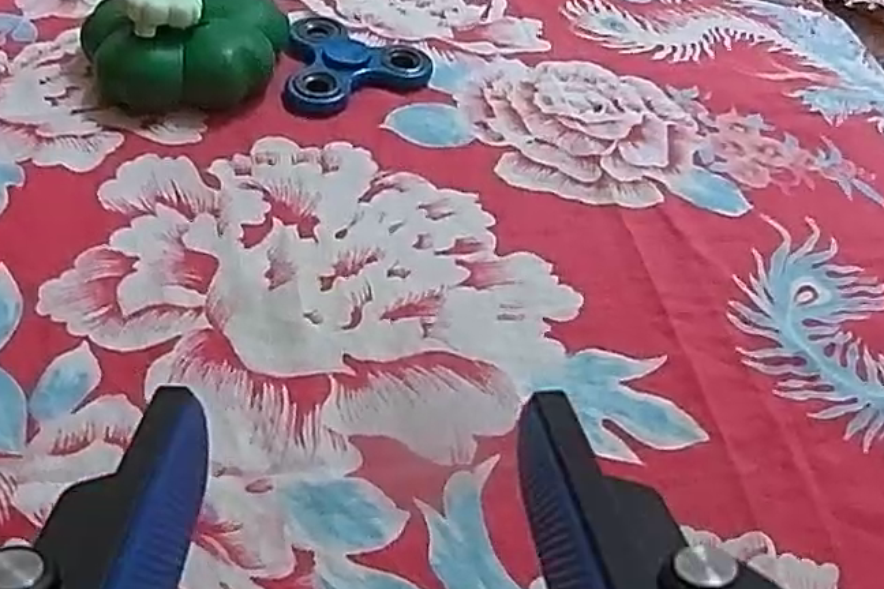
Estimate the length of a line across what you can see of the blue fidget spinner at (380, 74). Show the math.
Real size ≈ 5.8 cm
Endpoints: (305, 65), (429, 81)
Size in pixels = √((429 - 305)² + (81 - 65)²) = 125 px
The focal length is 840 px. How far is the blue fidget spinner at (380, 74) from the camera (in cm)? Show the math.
Distance = focal length · real size / size in pixels = 840 · 5.8 / 125 = 39.0 cm
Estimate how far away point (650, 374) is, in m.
0.272
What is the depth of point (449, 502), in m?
0.232
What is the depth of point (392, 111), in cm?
37.2
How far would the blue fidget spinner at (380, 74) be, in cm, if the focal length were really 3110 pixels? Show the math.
Distance = focal length · real size / size in pixels = 3110 · 5.8 / 125 = 144.3 cm
